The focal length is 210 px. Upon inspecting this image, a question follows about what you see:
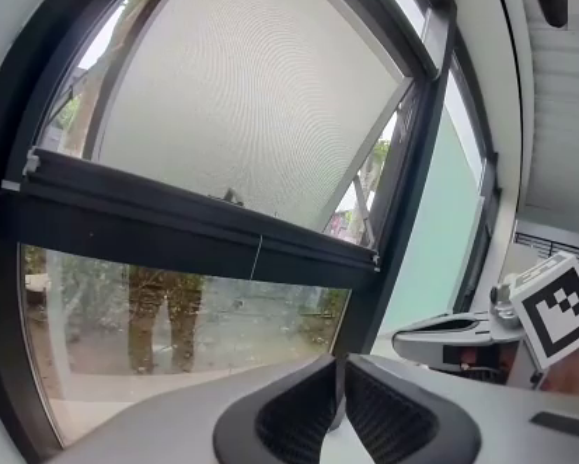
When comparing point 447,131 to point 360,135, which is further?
point 447,131

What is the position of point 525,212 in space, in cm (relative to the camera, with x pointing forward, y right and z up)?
(233.8, 407.0, 49.2)

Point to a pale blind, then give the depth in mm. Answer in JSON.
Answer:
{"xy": [243, 93], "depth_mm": 556}

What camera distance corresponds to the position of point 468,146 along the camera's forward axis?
1304 mm

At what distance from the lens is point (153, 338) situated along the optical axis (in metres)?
0.543

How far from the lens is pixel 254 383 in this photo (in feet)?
0.241

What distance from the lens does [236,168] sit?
0.652 meters

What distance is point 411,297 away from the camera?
104.6 centimetres

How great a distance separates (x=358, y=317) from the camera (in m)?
0.661

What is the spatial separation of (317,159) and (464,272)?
193.7cm

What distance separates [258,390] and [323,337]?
80.2cm

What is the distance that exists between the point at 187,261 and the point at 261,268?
5.46 inches

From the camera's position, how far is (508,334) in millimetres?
98

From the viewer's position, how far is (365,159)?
30.37 inches

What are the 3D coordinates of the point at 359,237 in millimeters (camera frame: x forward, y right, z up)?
(752, 257, -18)

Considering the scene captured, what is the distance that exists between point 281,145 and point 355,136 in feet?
0.990

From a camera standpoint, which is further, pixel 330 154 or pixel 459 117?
pixel 459 117

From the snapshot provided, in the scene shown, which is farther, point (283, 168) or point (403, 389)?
point (283, 168)
